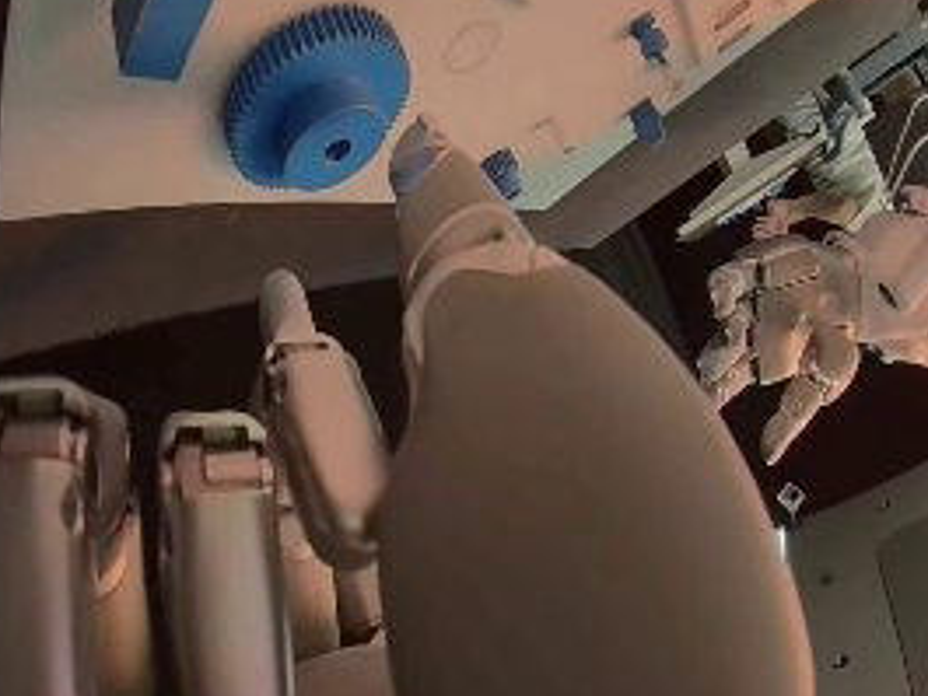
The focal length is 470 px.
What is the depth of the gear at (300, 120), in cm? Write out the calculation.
Physical size ≈ 5.7 cm
Edges: (260, 188), (366, 11)
Size in pixels = sqrt((366 - 260)^2 + (188 - 11)^2) = 206 px
Distance from the camera = focal length * physical size / size in pixels = 470 * 5.7 / 206 = 13.0 cm
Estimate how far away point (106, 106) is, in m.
0.109
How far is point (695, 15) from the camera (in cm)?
18.6
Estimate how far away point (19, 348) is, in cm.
18.8
